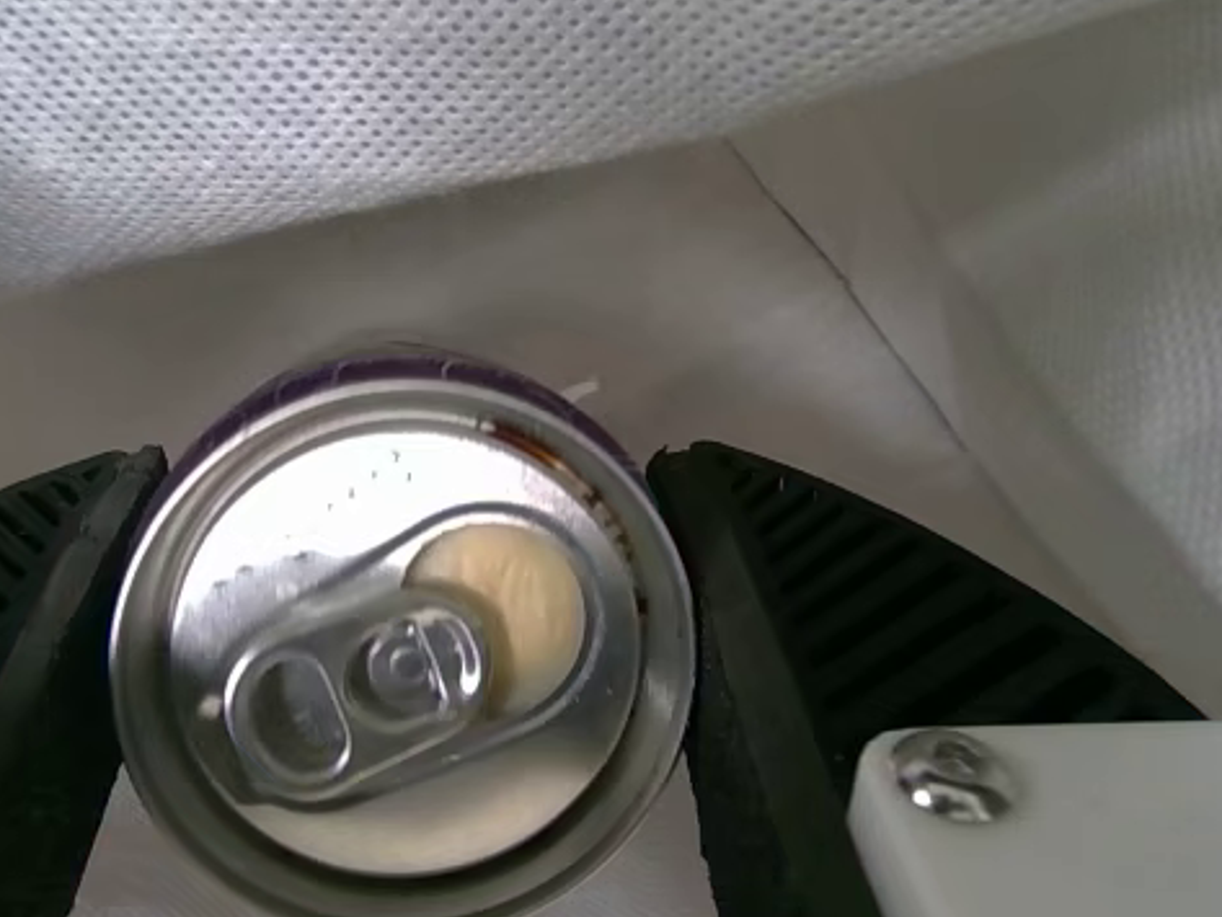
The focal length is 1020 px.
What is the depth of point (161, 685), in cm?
9.5
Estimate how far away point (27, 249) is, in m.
0.10
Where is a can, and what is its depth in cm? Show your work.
Pixel: (406, 631)
Edge pixels: (127, 577), (686, 716)
Size in the image = √((686 − 127)² + (716 − 577)²) = 576 px
True size ≈ 5.4 cm
Distance from the camera = focal length × true size ÷ size in the image = 1020 × 5.4 ÷ 576 = 9.6 cm
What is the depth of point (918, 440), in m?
0.18
